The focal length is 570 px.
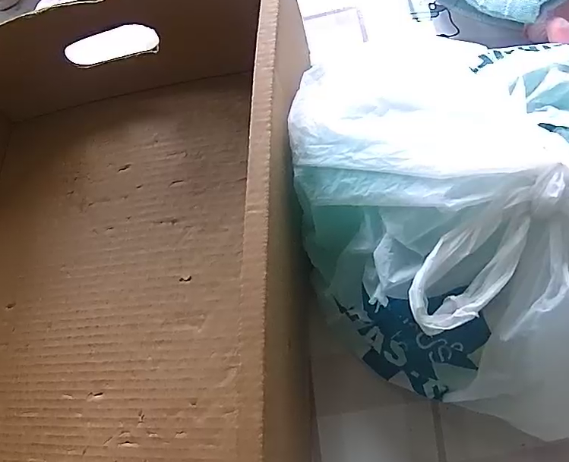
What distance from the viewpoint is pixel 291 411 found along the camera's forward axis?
0.899ft

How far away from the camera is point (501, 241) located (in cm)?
23.0

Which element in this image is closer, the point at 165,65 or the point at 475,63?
the point at 475,63

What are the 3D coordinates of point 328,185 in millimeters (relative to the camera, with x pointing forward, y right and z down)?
(275, 21, -22)

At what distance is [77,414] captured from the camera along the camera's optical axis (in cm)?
36.5

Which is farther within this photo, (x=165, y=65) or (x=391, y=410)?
(x=165, y=65)

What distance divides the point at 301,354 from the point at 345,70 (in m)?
0.157

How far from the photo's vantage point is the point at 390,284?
0.247 metres

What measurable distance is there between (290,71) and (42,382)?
276 millimetres

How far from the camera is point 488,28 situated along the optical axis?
1.240 ft

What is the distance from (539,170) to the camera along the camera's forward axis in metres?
0.217

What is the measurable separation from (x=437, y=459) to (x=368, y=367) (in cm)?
7.1

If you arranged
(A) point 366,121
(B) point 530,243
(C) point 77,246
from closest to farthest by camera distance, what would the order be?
(B) point 530,243 < (A) point 366,121 < (C) point 77,246

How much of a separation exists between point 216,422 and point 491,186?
0.728 feet

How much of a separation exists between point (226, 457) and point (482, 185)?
223mm

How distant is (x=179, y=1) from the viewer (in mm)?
382

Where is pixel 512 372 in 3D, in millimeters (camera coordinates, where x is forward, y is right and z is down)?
(232, 101, 61)

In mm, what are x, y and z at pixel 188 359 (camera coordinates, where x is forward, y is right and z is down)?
(361, -63, 82)

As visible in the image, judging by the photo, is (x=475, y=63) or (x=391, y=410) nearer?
(x=475, y=63)

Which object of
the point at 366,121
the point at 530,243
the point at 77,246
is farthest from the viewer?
the point at 77,246

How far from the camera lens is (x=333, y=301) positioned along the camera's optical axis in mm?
313

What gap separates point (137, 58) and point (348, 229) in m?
0.254

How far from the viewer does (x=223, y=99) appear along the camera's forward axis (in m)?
0.439
